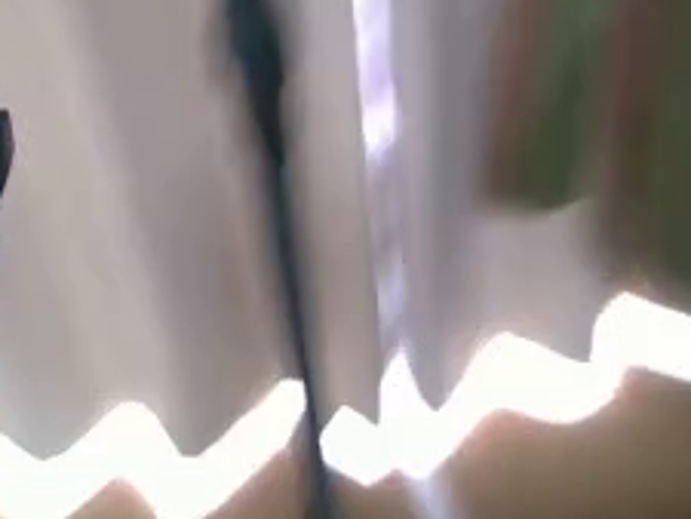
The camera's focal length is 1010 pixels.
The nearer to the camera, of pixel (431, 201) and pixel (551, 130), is pixel (551, 130).
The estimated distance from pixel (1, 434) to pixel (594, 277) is 61.7 cm.
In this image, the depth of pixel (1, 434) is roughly 103.3 cm.
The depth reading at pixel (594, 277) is 93.9 cm.
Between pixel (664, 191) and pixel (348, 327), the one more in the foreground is pixel (664, 191).
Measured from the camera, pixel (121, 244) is 82.8 cm away.
